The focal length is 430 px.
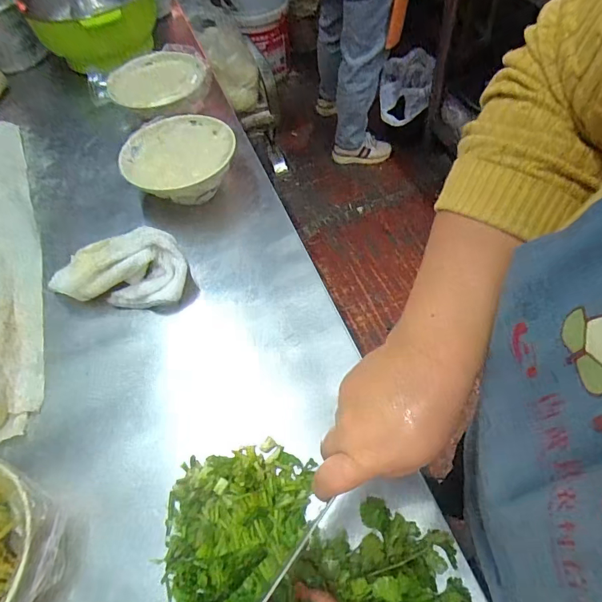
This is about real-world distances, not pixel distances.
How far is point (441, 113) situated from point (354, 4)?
640 mm

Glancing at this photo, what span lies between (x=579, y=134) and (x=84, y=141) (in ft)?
2.477

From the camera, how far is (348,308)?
1449mm

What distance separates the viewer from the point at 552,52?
24.0 cm

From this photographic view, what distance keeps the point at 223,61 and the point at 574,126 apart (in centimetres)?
120.4

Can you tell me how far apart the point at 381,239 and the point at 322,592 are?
1.404m

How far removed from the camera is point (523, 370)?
0.228 m

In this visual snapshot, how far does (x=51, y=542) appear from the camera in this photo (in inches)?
14.74

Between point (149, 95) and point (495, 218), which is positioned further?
point (149, 95)

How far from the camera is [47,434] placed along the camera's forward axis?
46.8cm

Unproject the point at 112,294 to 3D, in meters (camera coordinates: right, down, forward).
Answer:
(-0.243, -0.008, 0.551)

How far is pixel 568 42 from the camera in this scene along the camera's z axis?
22.4 cm

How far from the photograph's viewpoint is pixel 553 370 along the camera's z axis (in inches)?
8.02

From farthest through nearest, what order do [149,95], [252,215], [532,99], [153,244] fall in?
[149,95], [252,215], [153,244], [532,99]

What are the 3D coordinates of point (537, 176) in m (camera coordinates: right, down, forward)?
(0.139, -0.073, 0.252)

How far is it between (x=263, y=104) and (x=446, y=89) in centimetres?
72.6

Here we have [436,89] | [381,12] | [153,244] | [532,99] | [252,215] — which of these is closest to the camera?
[532,99]

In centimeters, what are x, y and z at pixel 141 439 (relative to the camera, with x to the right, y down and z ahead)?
(-17.5, 15.2, 47.0)

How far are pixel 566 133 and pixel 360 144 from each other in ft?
5.475

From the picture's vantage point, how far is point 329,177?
1.775 meters

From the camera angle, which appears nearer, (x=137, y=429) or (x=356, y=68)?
(x=137, y=429)

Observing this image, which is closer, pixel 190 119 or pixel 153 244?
pixel 153 244

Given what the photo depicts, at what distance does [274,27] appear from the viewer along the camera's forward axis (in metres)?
1.918
